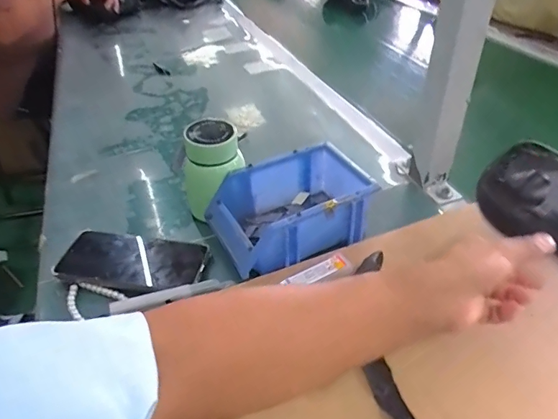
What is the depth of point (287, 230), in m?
0.487
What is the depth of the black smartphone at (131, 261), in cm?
49.7
